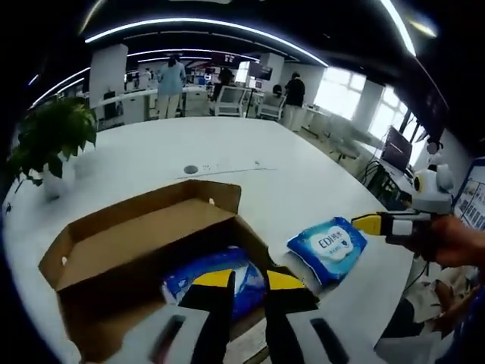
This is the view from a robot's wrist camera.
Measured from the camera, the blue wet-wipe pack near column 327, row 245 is 259 millimetres away.
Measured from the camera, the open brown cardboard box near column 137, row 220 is 234 millimetres away.
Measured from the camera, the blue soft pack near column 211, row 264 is 184 millimetres away.
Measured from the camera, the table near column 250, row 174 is 453 millimetres away.
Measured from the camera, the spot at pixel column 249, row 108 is 3296 millimetres away.
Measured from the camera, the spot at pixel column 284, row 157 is 601 millimetres away.
